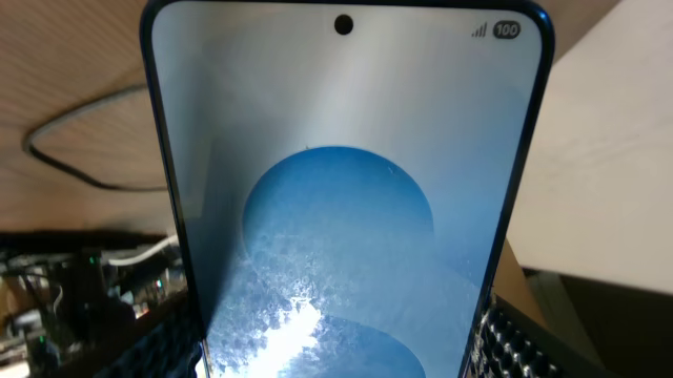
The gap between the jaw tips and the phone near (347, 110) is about 2 in.
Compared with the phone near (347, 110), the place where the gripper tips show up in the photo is lower.
